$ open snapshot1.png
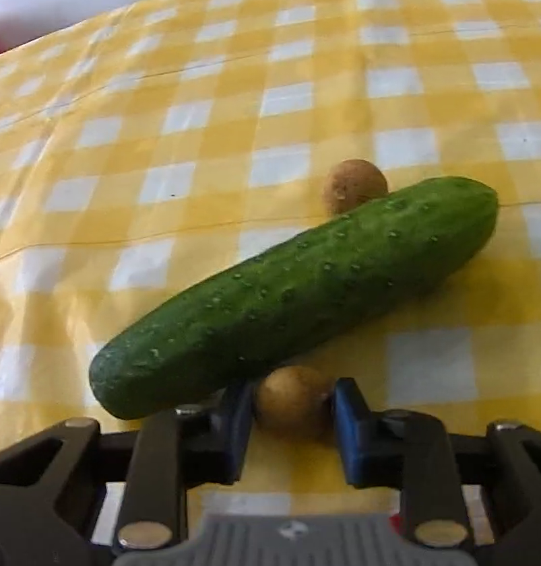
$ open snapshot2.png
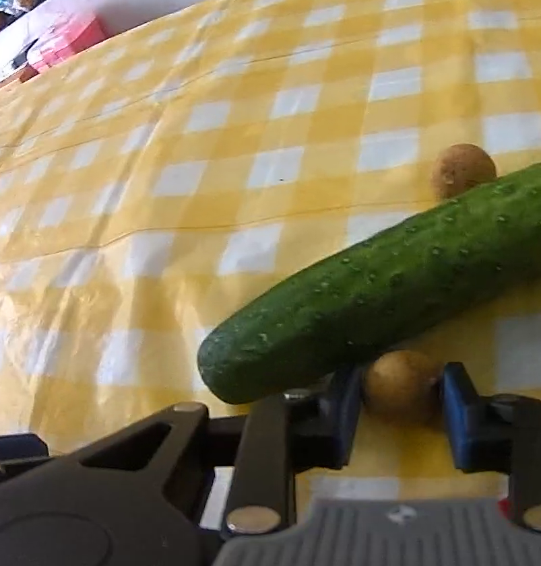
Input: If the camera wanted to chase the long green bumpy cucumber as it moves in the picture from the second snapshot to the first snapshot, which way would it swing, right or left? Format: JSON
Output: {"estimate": "left"}
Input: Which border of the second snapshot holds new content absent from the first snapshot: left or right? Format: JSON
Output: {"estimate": "left"}
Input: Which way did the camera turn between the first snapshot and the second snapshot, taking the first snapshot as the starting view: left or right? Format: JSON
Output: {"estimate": "left"}
